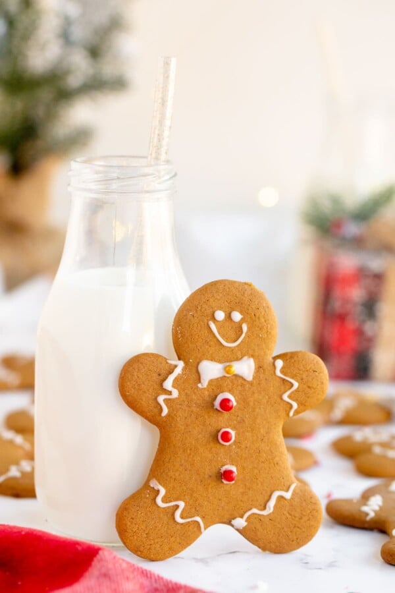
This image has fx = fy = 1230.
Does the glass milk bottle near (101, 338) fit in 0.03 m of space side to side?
nope
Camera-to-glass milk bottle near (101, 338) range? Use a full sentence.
Relative to the camera, the glass milk bottle near (101, 338) sits at a depth of 0.455 m.
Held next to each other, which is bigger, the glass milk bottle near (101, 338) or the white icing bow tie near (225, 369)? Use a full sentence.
In actual size, the bigger of the white icing bow tie near (225, 369) and the glass milk bottle near (101, 338) is the glass milk bottle.
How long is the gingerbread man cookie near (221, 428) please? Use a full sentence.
The longest visible dimension of the gingerbread man cookie near (221, 428) is 0.096 m.
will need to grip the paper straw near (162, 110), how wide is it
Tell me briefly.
The paper straw near (162, 110) is roughly 0.007 m across.
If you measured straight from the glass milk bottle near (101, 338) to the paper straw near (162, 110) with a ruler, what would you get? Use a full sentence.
The segment joining the glass milk bottle near (101, 338) and the paper straw near (162, 110) has a length of 0.088 m.
